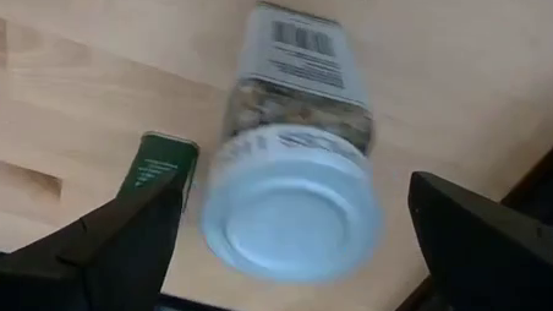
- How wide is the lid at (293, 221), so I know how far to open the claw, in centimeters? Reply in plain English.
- Probably around 4.1 centimetres.
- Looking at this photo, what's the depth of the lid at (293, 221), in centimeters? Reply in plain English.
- The camera is 9.6 centimetres from the lid at (293, 221).
